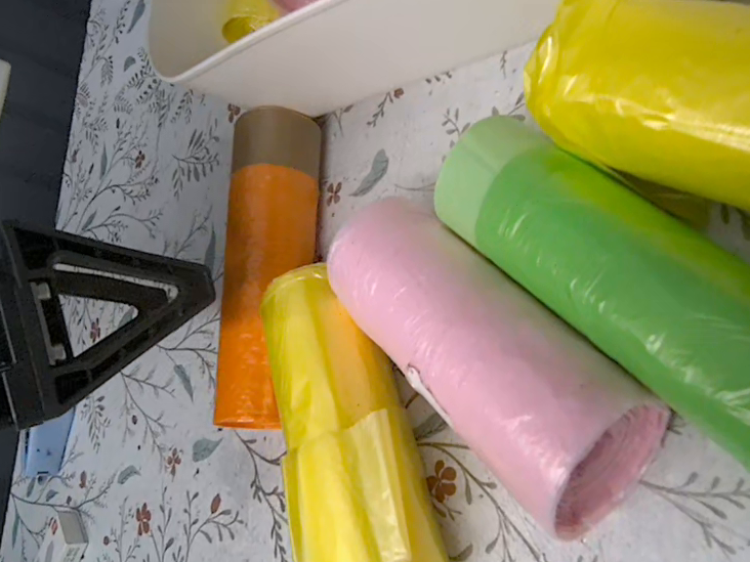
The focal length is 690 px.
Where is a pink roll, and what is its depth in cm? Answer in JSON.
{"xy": [552, 414], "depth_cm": 19.4}
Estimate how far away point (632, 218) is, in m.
0.20
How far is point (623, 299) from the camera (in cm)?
19.2
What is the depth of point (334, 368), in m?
0.27
